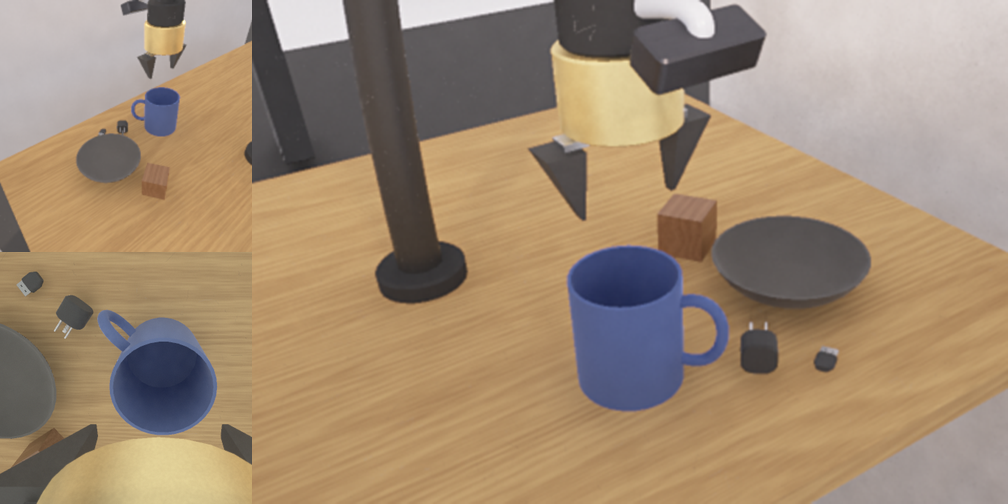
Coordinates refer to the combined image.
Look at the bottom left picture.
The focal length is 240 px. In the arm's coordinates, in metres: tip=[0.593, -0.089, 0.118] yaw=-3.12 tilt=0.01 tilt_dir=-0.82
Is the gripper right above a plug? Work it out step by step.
Plug: pixel (73, 313)
Spot straight below the gripper: (158, 351)
Error right in the image ≈ -0.086 m
Error up in the image ≈ 0.049 m
Image right, in the arm's axes = (cos(yaw), sin(yaw)) = (cos(-3.12), sin(-3.12)) = (-1.000, -0.022)
Image up, in the arm's axes = (-sin(yaw), cos(yaw)) = (0.022, -1.000)
Move = error right × image right + error up × image up = -0.086 × (-1.000, -0.022) + 0.049 × (0.022, -1.000) = (0.087, -0.047) m
New position = tip + move = (0.593, -0.089) + (0.087, -0.047) = (0.680, -0.136) m
Distance to move = √(0.087² + (-0.047)²) = 0.099 m
Lined up (within 0.02 m)? 0.099 ≥ 0.02, so no
